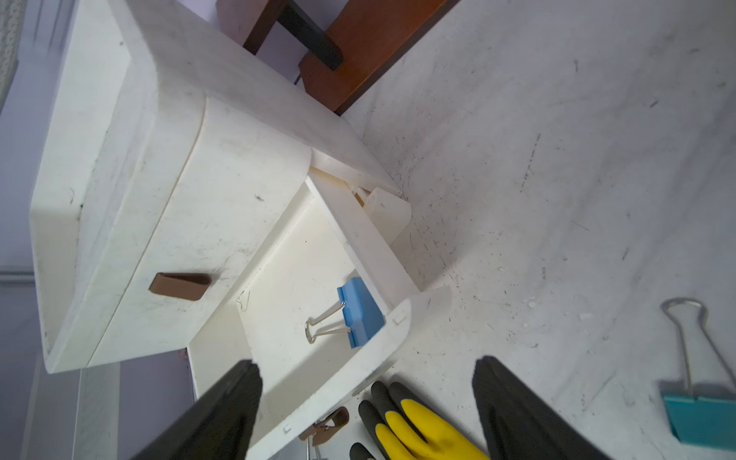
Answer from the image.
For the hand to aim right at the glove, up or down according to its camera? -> down
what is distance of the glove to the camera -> 10 inches
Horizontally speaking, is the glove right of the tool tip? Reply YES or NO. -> YES
